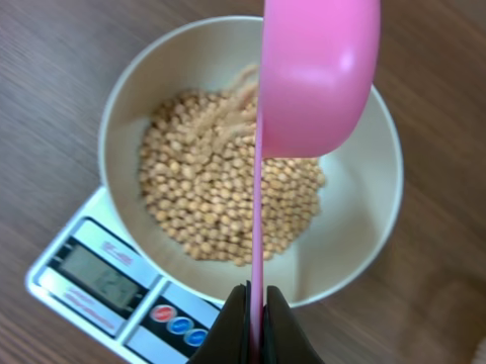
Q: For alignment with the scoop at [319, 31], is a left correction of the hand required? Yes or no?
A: no
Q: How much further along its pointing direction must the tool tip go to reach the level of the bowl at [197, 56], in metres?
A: About 0.150 m, forward only.
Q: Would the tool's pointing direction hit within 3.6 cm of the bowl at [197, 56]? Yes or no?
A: no
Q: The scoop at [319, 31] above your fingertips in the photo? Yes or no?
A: Yes.
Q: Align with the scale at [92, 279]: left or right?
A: The answer is left.
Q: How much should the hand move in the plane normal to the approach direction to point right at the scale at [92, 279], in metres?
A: Move the gripper 0.112 m left and 0.082 m down.
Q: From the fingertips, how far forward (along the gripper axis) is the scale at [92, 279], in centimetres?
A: 10.2 cm from the fingertips.
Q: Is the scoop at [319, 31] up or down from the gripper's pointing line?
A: For pointing at the scoop at [319, 31], the required vertical shift in the end effector's frame is up.
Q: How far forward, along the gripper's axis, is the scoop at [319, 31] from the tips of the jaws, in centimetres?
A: Approximately 3.1 cm.
